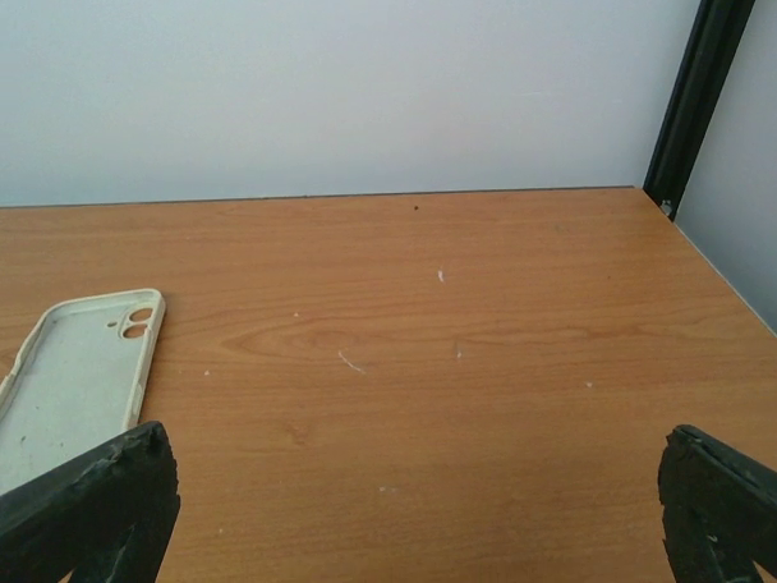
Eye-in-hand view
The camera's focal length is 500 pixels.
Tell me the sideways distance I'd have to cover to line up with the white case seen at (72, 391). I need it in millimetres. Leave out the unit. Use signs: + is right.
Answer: -194
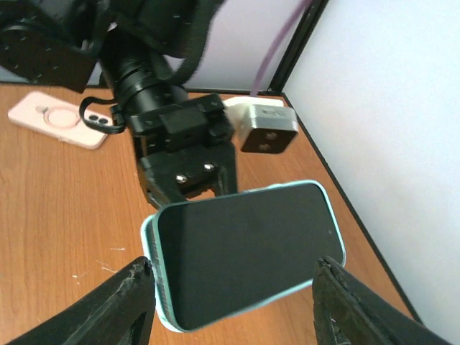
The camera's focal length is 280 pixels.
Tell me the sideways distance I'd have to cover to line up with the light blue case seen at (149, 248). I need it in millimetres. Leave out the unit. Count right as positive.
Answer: -52
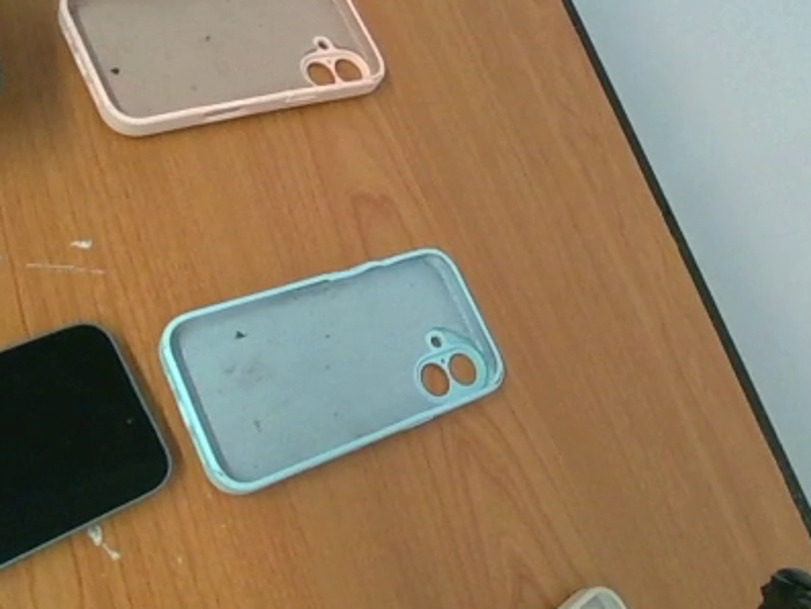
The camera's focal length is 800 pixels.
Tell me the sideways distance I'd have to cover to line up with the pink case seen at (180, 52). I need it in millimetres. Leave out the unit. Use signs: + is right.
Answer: -86
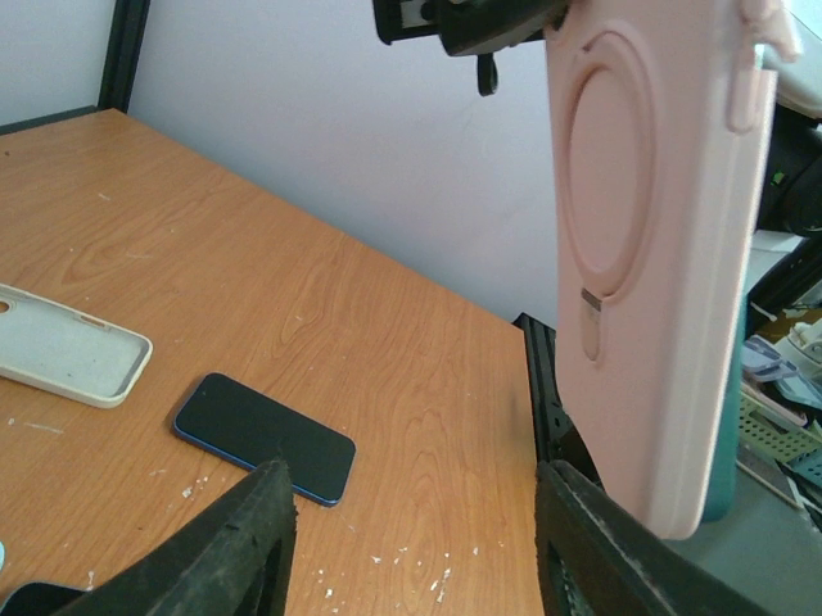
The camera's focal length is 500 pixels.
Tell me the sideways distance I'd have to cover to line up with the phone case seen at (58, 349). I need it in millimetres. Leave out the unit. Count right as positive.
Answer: -274
